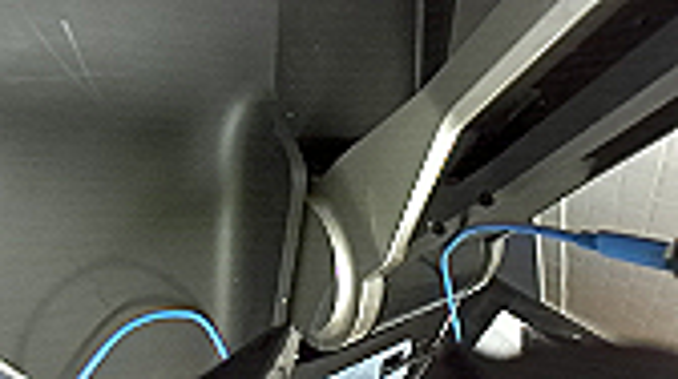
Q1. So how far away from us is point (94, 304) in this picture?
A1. 8.6 in.

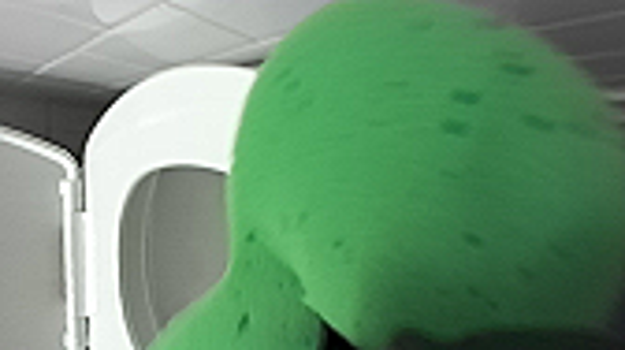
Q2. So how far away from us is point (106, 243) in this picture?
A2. 14.8 in.

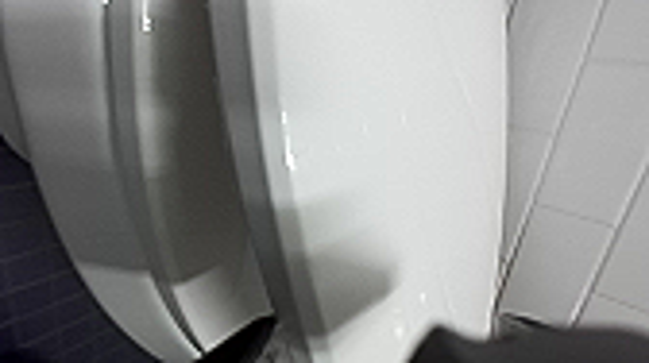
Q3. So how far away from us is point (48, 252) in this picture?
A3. 20.5 in.

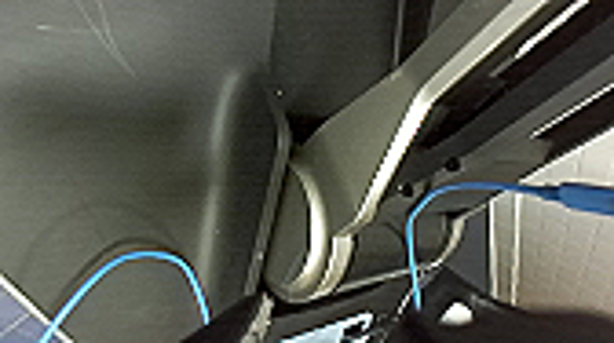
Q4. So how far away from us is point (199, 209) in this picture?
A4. 10.2 in.

